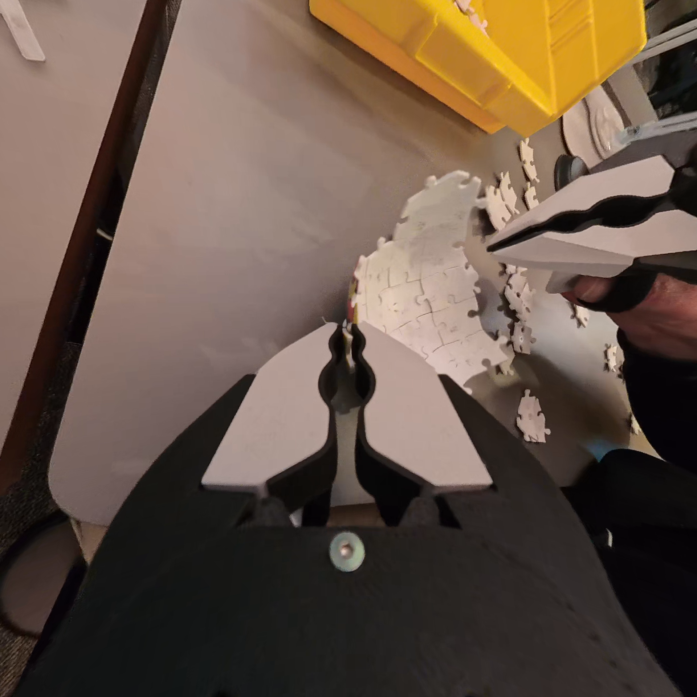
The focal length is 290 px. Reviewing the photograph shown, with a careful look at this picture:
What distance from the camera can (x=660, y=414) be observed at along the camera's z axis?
0.30 m

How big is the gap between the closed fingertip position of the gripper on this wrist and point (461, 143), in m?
0.22

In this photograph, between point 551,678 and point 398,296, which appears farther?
point 398,296

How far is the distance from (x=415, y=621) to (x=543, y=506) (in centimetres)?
3.5

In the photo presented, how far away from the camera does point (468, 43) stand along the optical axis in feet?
0.58

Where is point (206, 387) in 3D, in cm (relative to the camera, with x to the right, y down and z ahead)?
(-6.6, 1.8, 13.5)

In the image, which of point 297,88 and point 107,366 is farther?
point 297,88

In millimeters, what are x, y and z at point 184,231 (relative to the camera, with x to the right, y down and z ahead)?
(-75, -54, 135)

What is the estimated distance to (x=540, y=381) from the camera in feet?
0.97

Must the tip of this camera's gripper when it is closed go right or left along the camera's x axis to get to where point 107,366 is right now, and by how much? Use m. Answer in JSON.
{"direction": "left", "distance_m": 0.097}

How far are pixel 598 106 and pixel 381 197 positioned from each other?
45.3cm

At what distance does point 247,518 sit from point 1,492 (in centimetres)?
13.3

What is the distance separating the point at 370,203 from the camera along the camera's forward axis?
0.635 feet

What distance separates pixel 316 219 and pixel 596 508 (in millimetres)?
348

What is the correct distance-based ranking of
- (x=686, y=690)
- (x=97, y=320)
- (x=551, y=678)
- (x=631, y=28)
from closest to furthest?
1. (x=551, y=678)
2. (x=97, y=320)
3. (x=686, y=690)
4. (x=631, y=28)

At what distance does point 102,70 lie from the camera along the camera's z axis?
0.13 metres

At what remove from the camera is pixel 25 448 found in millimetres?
122

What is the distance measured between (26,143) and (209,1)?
0.11 m

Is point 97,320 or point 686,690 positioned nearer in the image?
point 97,320

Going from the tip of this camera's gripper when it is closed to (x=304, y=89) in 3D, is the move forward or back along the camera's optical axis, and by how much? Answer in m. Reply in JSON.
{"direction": "forward", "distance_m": 0.030}

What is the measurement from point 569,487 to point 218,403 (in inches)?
15.14

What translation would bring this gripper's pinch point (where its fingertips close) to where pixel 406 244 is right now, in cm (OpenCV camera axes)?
(3.3, -5.0, 2.6)

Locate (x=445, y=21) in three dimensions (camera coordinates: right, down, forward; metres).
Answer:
(0.055, -0.185, 0.165)

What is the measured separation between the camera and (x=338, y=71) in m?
0.19

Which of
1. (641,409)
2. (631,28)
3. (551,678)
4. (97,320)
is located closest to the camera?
(551,678)

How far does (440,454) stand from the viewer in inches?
2.72

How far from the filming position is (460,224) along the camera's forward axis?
0.568 feet
